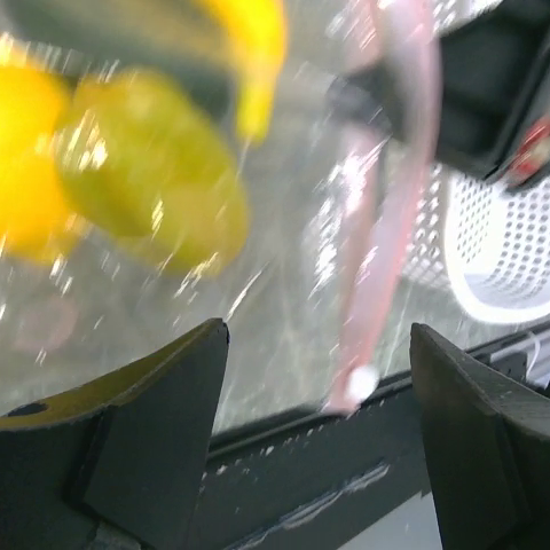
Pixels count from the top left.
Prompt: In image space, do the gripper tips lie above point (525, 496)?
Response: Yep.

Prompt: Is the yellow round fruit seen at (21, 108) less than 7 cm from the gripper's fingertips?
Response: Nope.

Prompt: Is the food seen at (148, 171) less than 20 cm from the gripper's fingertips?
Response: Yep.

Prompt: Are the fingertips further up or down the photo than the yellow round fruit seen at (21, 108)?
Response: Down.

